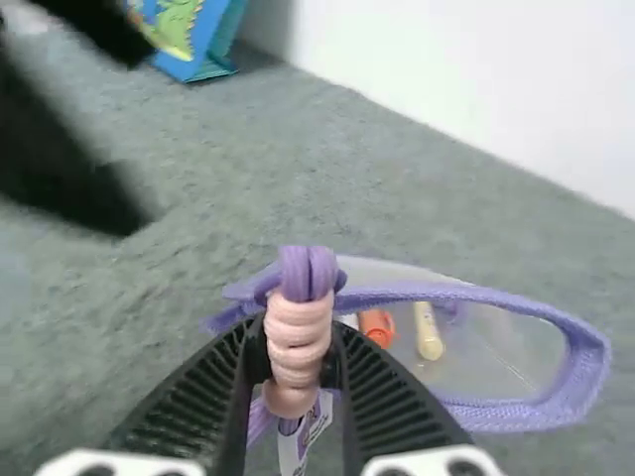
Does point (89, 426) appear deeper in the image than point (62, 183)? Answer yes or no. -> Yes
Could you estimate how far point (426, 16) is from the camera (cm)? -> 47
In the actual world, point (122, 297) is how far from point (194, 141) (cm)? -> 20
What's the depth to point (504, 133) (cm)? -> 48
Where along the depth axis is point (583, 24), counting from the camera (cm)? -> 40
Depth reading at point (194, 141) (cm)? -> 45
